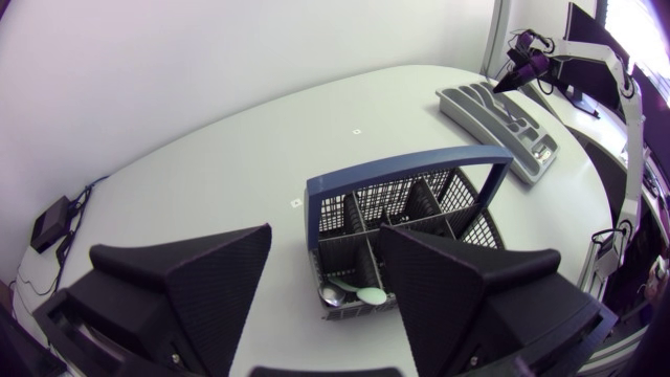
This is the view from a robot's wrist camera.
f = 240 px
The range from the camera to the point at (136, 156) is 54 cm.
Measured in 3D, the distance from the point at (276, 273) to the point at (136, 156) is 56 cm.
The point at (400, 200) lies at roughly 34 cm from the camera.
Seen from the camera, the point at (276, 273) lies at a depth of 33 cm.
